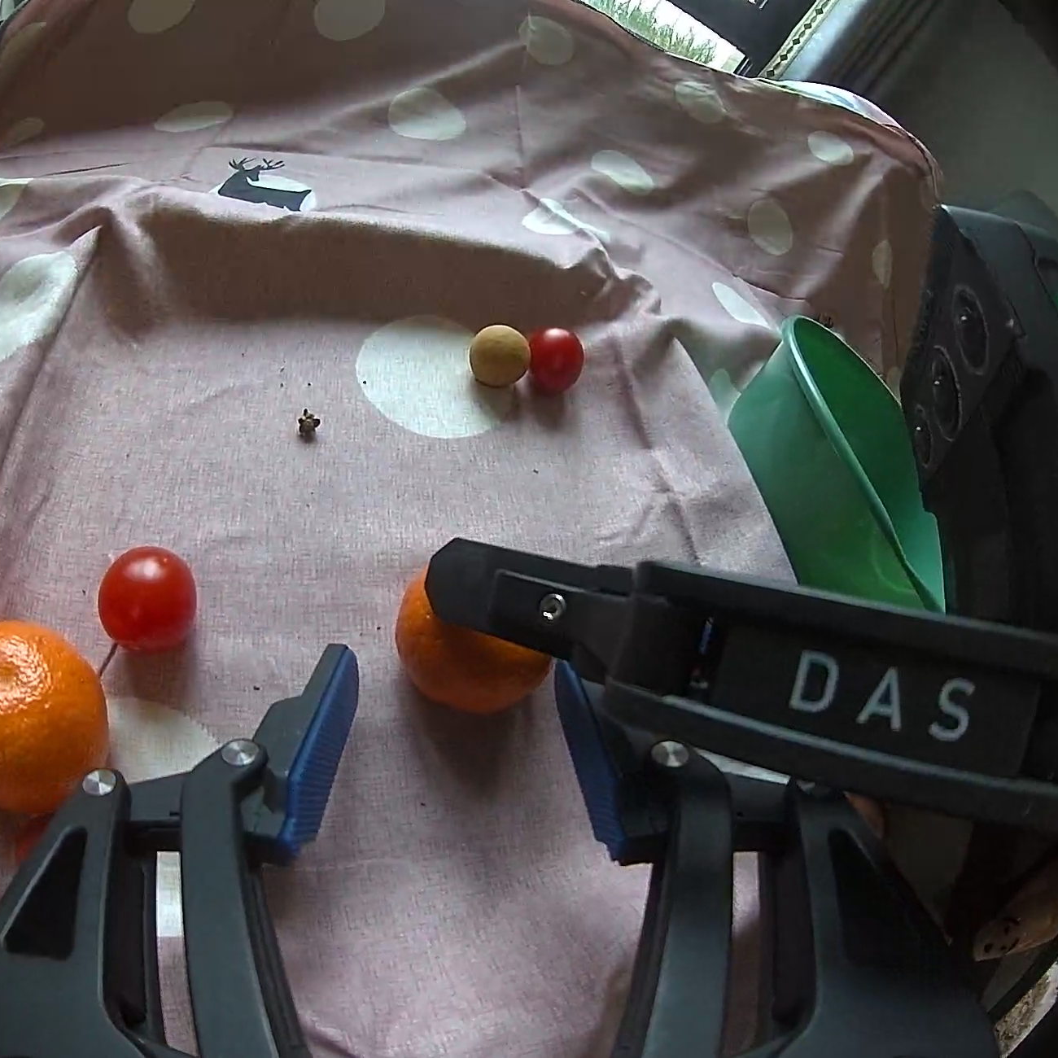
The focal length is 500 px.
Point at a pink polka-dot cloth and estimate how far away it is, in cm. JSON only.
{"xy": [189, 222], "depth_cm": 15.4}
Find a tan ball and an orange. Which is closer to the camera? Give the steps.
Tan ball: at (496, 354), depth ≈ 19.1 cm
Orange: at (465, 670), depth ≈ 11.2 cm
Compare the depths: 11.2 < 19.1
Answer: orange
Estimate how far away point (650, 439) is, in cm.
20.5
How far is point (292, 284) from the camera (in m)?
0.182
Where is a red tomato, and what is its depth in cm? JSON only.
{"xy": [148, 589], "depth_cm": 10.3}
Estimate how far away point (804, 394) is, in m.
0.156
